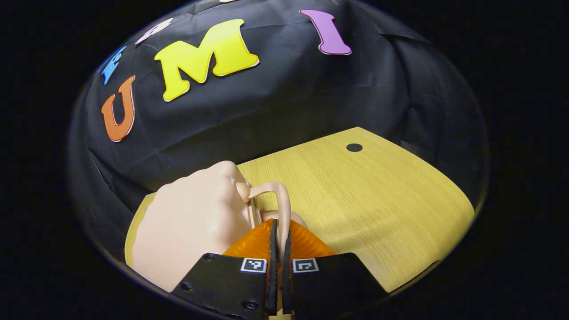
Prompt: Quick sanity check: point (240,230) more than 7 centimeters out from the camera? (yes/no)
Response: Yes

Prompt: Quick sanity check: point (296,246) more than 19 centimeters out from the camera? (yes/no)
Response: No

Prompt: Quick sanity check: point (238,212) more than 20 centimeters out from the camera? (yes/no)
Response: No

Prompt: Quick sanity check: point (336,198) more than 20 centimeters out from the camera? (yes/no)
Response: Yes

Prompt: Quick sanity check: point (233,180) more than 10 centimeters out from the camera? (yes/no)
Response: Yes

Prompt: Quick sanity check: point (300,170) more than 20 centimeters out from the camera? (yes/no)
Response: Yes

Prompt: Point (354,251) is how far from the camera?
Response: Approximately 16.3 centimeters

